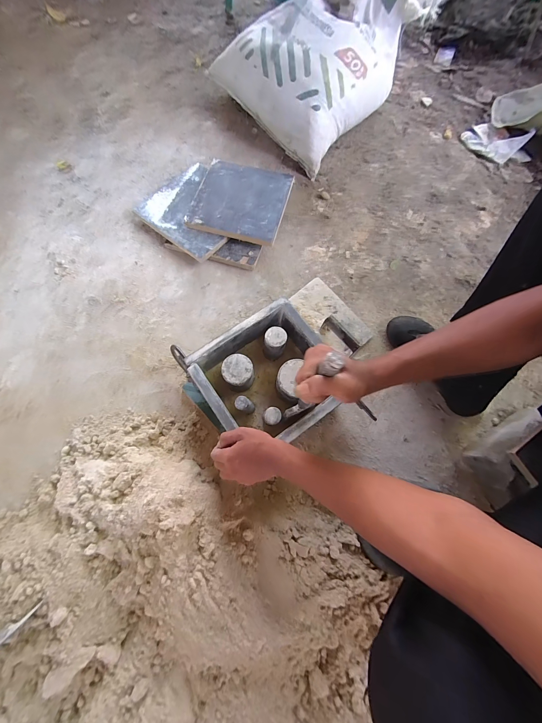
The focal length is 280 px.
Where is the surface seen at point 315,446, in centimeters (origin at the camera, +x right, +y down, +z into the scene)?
(9.7, 18.4, 60.2)

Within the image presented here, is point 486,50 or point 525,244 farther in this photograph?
point 486,50

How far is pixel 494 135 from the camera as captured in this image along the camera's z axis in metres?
0.92

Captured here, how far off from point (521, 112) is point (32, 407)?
5.427ft

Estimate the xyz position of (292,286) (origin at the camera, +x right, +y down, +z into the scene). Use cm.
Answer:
(5.5, -19.3, 71.5)

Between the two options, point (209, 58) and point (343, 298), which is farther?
point (209, 58)

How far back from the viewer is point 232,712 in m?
0.43

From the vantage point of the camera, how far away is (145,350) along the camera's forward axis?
0.65 metres

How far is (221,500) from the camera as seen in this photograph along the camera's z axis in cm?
51.1

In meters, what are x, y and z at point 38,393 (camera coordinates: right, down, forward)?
(-0.498, 0.068, 0.595)

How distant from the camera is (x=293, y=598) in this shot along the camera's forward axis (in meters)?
0.47

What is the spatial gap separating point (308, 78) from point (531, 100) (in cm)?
79.6

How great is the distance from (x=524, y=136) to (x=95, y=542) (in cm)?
156.2

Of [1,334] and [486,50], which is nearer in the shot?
[1,334]

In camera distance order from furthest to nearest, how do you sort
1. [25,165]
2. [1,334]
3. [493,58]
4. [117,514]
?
[493,58], [25,165], [1,334], [117,514]

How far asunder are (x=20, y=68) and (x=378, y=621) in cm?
182.0

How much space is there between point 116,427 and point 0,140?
0.94 m

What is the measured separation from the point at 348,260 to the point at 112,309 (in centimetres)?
61.2

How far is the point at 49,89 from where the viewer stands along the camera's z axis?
0.88 metres

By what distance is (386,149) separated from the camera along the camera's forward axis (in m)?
0.87

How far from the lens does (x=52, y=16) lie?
101.6 centimetres

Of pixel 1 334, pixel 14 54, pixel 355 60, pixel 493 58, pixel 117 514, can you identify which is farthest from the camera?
pixel 493 58

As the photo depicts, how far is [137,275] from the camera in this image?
2.290 feet
